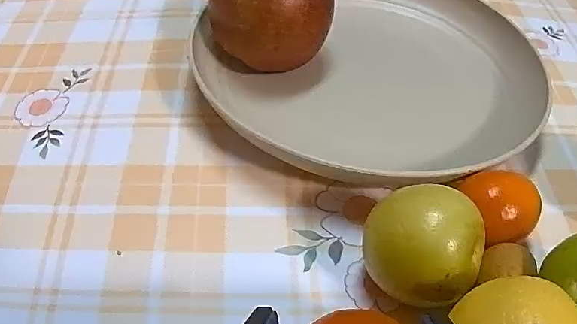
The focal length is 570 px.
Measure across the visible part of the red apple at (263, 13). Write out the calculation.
Actual size ≈ 6.4 cm
Endpoints: (207, 7), (331, 22)
Size in the image = √((331 − 207)² + (22 − 7)²) = 125 px
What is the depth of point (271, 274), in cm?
22.4
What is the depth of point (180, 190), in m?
0.25
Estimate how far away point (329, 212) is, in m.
0.25
